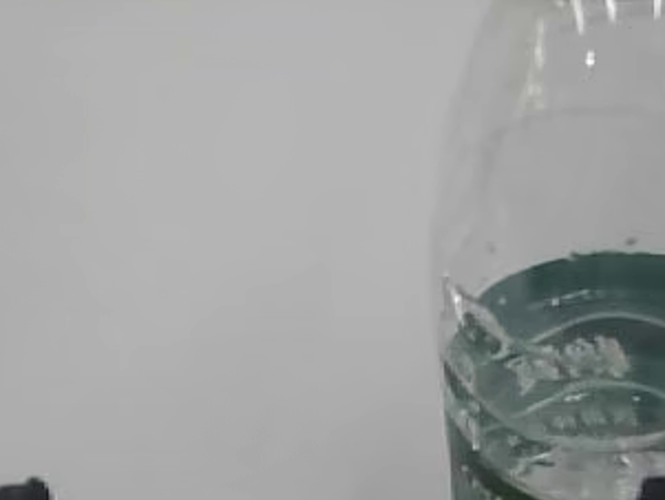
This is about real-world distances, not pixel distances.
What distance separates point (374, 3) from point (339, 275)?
0.188 m

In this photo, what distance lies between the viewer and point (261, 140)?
1.280 ft

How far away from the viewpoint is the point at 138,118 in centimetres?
41.7

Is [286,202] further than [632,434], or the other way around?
[286,202]

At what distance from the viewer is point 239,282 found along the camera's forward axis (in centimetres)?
32.4

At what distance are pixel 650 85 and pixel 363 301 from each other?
145 mm

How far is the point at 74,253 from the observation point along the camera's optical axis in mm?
349

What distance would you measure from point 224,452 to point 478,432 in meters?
0.132

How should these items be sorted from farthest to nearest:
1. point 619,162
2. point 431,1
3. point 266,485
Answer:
point 431,1, point 619,162, point 266,485

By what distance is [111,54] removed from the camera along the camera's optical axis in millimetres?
466

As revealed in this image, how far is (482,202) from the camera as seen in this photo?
0.340 m

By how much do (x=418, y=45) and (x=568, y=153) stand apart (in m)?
0.101

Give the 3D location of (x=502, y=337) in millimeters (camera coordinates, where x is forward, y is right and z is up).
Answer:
(138, 22, -11)

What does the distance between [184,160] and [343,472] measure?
0.540ft

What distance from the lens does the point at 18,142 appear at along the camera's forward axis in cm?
41.4

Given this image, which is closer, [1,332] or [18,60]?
[1,332]

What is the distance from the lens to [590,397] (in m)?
0.136

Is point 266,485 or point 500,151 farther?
point 500,151

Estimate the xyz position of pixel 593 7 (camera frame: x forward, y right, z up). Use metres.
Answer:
(0.436, 0.104, 0.096)

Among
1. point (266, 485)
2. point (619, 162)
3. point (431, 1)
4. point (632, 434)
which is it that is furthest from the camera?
point (431, 1)

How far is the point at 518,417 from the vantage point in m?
0.141

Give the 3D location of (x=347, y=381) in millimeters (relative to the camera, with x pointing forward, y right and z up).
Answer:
(282, 4, -34)

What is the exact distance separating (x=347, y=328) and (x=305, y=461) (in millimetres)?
49
